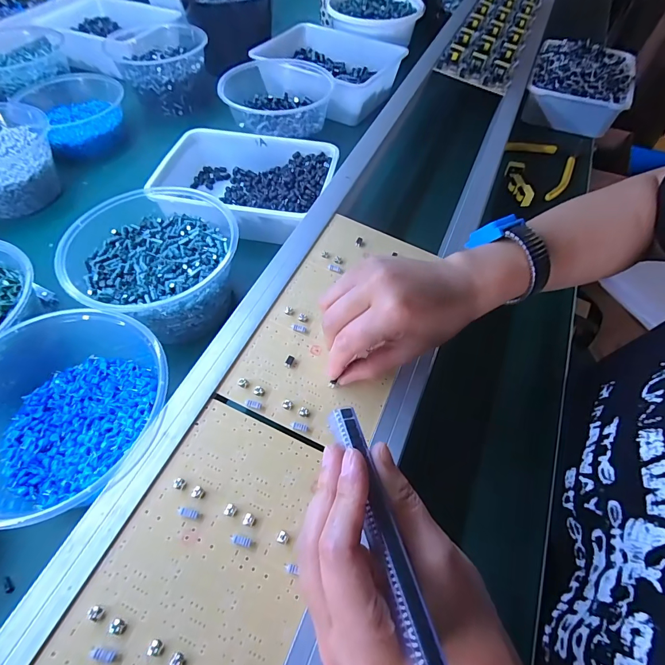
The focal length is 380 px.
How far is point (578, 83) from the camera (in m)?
0.565
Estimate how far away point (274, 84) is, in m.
0.499
